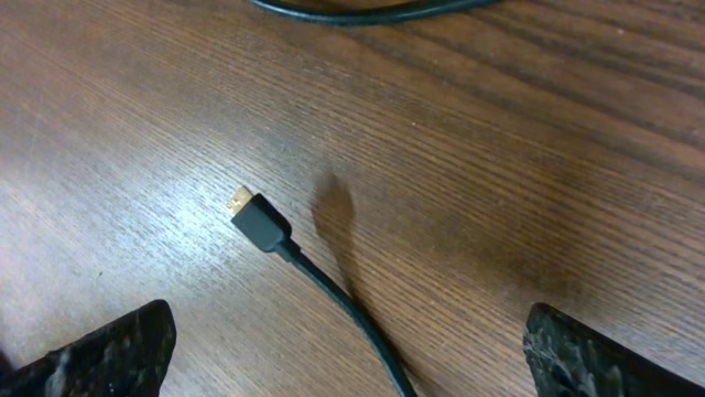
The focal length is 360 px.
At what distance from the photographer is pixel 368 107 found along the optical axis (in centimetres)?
13.7

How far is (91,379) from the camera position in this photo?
0.218ft

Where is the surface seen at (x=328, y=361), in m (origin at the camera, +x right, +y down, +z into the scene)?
(-0.009, 0.070, 0.152)

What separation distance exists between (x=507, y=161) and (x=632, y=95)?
0.037 m

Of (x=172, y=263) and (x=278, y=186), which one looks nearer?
(x=278, y=186)

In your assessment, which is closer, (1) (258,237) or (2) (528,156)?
(2) (528,156)

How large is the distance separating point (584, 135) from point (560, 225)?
0.028 m

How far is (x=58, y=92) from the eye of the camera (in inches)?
9.20

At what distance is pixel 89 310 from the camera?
23.3 centimetres

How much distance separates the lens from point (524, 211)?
4.53 inches

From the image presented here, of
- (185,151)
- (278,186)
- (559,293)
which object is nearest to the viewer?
(559,293)

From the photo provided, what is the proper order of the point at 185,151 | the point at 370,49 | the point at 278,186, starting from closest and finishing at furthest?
1. the point at 370,49
2. the point at 278,186
3. the point at 185,151

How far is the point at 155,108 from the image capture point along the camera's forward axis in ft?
0.629

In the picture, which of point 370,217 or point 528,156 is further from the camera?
point 370,217

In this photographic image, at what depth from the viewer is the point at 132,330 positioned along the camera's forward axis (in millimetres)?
78

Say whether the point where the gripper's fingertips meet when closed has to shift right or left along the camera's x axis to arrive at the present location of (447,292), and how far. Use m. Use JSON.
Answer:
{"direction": "right", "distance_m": 0.035}

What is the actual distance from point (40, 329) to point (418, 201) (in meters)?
0.305

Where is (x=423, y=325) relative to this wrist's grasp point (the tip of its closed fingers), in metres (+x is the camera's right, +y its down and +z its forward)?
(0.028, 0.013, 0.038)

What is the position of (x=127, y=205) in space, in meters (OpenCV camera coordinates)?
(-0.130, 0.005, 0.208)

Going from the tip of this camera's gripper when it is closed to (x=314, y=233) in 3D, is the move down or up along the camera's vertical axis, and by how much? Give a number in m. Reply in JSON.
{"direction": "up", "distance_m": 0.020}

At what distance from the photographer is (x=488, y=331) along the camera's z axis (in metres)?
0.122

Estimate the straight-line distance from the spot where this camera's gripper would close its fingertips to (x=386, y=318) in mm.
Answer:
48

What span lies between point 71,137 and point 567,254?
282 mm

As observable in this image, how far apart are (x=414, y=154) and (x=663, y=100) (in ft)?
0.236

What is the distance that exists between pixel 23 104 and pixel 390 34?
27.9cm

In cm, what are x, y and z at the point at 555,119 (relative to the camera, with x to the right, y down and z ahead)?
(6.4, -2.4, 11.0)

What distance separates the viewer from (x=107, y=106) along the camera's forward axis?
0.211 meters
